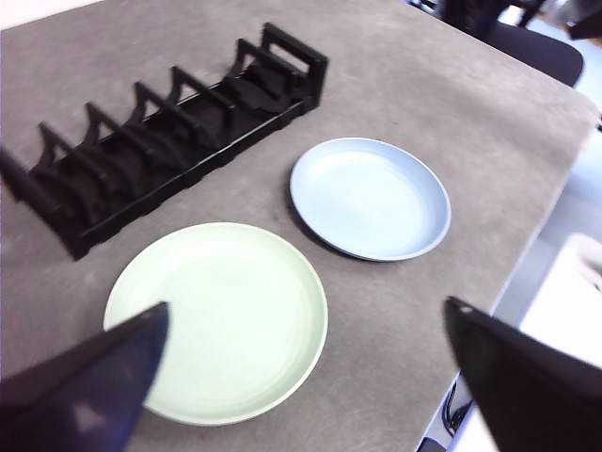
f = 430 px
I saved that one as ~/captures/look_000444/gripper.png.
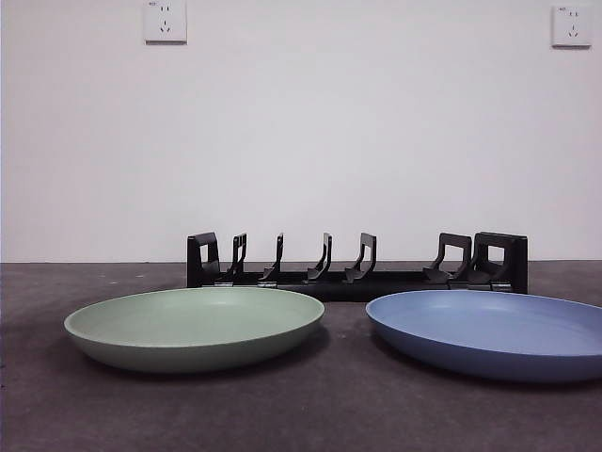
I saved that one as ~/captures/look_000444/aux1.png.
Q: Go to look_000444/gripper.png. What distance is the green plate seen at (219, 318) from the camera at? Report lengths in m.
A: 0.413
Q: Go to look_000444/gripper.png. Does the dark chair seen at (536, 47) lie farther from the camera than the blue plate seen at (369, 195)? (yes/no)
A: yes
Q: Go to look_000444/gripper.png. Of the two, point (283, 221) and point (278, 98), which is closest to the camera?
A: point (283, 221)
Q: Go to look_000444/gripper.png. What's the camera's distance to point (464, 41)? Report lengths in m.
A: 0.867
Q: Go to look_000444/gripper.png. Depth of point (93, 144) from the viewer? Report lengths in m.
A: 0.494
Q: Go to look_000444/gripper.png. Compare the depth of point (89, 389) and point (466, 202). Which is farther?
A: point (466, 202)
